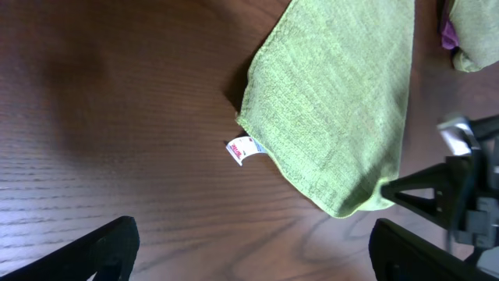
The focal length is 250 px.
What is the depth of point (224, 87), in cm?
20.6
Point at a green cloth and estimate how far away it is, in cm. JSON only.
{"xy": [323, 114], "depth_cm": 28.1}
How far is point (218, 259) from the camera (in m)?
0.228
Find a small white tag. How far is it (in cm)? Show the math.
Position in the image: (243, 147)
Opposite edges: (232, 154), (257, 142)
Size in the image = sqrt((257 - 232)^2 + (154 - 142)^2) = 28 px
Actual size: about 2.5 cm
Depth = focal length * actual size / size in the image = 250 * 2.5 / 28 = 22.3 cm
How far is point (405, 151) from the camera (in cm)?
41.5
